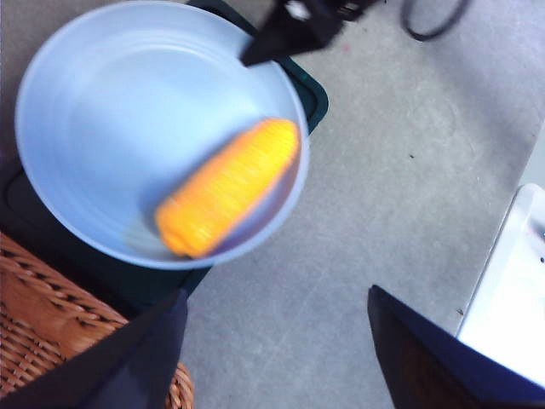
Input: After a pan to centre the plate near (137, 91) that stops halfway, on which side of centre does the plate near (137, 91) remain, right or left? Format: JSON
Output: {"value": "left"}
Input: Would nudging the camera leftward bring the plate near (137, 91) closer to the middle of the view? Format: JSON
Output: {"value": "yes"}
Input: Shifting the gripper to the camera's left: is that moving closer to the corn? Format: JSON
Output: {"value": "yes"}
